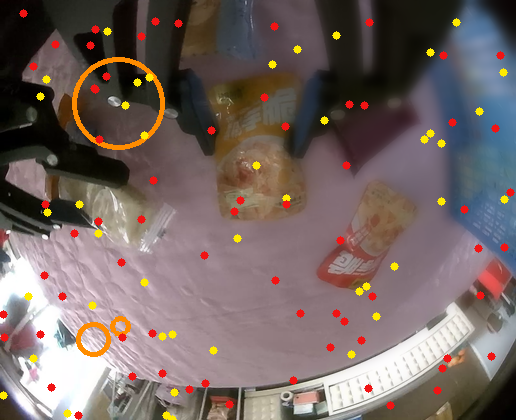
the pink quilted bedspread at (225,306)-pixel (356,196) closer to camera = Pixel (356,196)
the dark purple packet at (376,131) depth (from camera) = 0.105m
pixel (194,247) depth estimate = 0.137m
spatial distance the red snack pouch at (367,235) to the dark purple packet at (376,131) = 0.073m
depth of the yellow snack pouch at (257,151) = 0.103m
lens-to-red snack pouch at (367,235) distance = 0.126m
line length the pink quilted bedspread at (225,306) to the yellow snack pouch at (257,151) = 0.130m
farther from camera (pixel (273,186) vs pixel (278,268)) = Pixel (278,268)
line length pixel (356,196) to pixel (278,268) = 0.077m
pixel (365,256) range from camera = 0.129m
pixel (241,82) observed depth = 0.097m
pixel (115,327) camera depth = 0.180m
